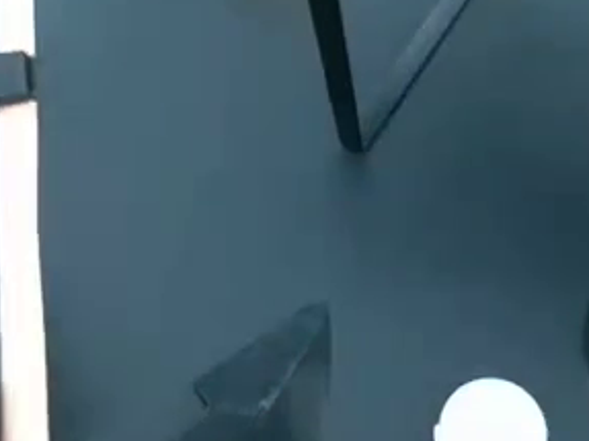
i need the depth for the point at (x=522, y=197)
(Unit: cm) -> About 24.9 cm
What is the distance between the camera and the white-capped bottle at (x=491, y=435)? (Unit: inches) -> About 6.2 in
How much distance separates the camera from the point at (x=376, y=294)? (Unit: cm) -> About 24.4 cm
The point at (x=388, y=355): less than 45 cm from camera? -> Yes
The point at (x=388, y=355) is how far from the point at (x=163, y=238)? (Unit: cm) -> About 10.0 cm
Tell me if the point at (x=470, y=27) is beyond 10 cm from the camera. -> Yes
